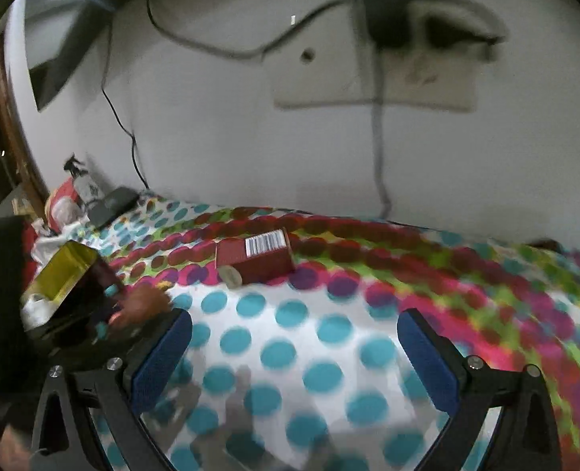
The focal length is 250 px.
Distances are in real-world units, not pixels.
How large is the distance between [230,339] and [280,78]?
217mm

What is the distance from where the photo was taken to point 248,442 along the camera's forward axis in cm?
10.5

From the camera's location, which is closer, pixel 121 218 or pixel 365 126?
pixel 365 126

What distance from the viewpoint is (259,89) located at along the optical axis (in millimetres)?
200

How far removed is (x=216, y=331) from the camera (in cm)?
17.4

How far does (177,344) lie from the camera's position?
0.092 metres

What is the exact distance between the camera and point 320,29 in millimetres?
139

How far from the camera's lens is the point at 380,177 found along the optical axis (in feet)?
0.689

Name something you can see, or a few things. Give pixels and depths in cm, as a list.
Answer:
- red box (255, 259): 19.0 cm
- doll (144, 301): 15.7 cm

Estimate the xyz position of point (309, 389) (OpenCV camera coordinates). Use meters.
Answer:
(0.012, 0.093, 0.128)

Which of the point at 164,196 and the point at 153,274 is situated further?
the point at 164,196

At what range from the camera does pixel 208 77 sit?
210 millimetres

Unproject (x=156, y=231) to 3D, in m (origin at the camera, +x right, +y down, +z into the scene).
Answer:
(-0.189, -0.006, 0.312)

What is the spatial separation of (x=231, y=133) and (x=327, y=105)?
114 millimetres

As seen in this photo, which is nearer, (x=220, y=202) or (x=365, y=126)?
(x=365, y=126)

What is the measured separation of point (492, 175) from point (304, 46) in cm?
19.0

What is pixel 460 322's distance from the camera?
0.133 meters
